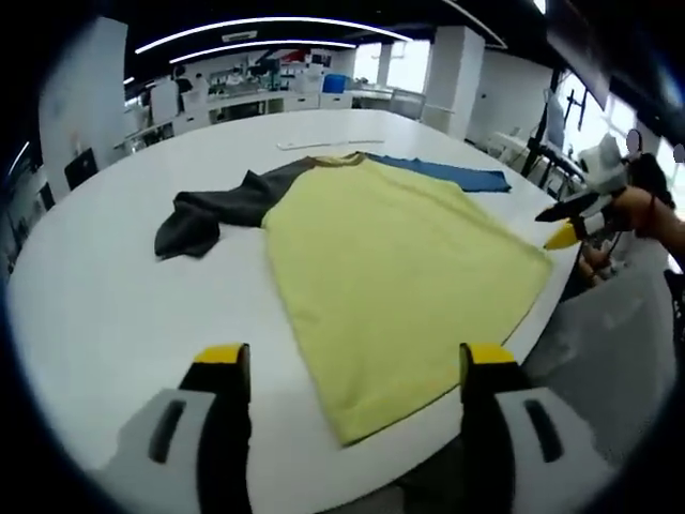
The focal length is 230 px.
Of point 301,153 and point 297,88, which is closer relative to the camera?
point 301,153

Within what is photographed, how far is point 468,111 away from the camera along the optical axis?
3543 mm

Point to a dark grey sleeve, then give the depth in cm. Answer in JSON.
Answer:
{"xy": [209, 214], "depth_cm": 23.8}

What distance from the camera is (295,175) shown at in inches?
14.38

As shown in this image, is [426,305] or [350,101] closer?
[426,305]

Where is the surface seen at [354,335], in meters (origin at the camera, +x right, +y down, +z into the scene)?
(0.002, 0.068, 0.176)

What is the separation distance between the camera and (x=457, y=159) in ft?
1.89

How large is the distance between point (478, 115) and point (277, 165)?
5450mm

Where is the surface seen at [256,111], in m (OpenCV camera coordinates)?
(-1.375, -2.014, 2.576)

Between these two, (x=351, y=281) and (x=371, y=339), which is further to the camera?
(x=351, y=281)

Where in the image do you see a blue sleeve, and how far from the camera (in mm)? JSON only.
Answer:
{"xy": [450, 171], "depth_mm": 471}

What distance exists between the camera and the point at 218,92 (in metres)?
3.30

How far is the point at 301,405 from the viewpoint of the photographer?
0.426ft

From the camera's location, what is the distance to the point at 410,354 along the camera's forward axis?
16.6 cm

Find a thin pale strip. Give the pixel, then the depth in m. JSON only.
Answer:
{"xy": [326, 142], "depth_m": 0.538}

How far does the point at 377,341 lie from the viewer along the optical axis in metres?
0.17

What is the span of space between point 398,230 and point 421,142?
519 millimetres

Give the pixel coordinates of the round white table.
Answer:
(96, 311)

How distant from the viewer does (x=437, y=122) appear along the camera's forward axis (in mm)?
3375

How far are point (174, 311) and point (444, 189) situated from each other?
1.459 feet

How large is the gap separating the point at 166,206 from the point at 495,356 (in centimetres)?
46.8
